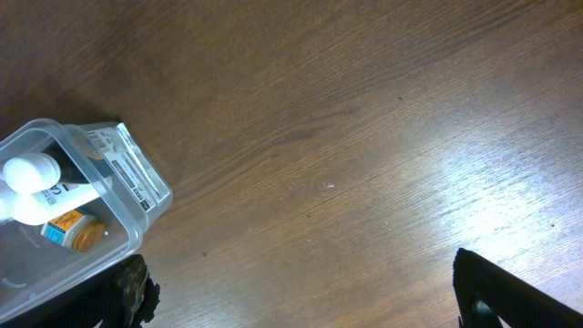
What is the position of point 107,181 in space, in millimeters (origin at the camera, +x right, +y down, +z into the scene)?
(-153, 16, 248)

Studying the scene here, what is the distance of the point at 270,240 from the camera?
0.354 metres

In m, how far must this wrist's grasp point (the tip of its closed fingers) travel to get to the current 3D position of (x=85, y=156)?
0.224

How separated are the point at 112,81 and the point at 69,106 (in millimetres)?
61

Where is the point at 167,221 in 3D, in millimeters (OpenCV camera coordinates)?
(-148, 72, 358)

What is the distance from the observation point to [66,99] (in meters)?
0.327

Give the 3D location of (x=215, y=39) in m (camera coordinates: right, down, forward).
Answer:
(-0.075, -0.125, 0.299)

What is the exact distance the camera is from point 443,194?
1.060 ft

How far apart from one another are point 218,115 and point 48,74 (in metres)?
0.193

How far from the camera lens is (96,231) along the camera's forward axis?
1.136 ft

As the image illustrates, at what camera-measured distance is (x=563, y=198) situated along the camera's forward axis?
31.3 centimetres

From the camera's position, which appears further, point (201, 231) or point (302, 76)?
point (201, 231)

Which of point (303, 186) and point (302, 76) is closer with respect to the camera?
point (302, 76)

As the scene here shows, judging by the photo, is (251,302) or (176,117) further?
(251,302)

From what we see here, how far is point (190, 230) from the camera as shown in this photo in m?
0.359

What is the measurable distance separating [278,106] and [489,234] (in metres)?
0.277

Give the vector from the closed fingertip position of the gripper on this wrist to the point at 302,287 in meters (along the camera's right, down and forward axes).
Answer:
(0.018, 0.121, 0.274)

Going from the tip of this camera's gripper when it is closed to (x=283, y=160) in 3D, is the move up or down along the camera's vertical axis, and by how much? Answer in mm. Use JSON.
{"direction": "up", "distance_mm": 37}

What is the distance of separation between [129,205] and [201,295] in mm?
187

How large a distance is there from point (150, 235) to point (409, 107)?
33.5 cm

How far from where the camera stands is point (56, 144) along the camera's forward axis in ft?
0.790

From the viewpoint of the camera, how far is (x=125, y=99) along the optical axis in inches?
12.67

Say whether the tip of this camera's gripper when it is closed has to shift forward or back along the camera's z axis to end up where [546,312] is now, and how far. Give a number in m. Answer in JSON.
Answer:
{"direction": "back", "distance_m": 0.036}

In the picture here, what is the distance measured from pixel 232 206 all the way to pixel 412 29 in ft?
0.869

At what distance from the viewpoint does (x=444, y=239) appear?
1.104ft
